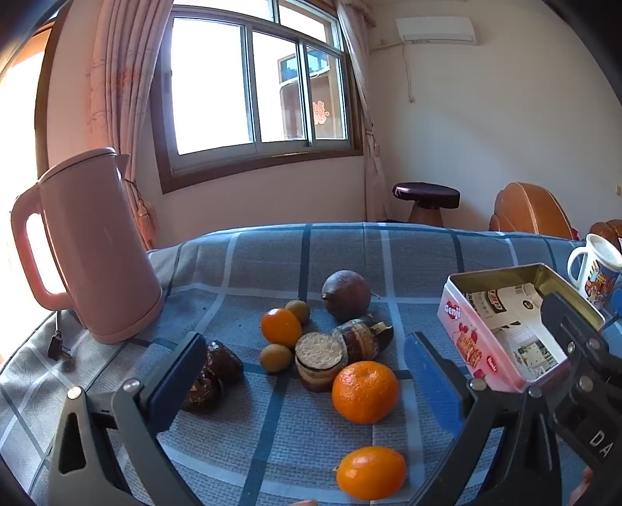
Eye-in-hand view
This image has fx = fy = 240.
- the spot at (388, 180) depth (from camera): 2.31 meters
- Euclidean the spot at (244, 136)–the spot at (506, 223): 1.80 meters
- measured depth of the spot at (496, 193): 1.66 meters
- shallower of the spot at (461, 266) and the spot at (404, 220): The spot at (461, 266)
